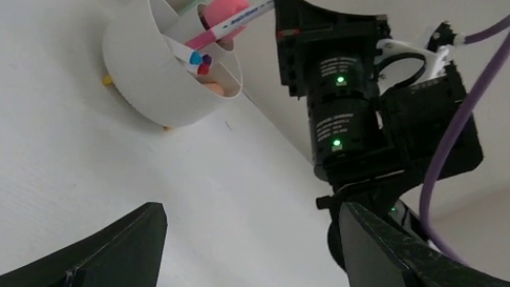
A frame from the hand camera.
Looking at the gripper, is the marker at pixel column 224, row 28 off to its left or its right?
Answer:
left
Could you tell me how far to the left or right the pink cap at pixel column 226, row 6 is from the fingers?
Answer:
left: 0.035 meters
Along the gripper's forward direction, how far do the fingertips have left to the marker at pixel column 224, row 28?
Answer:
approximately 0.284 meters
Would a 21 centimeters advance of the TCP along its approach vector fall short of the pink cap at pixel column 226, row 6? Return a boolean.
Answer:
true
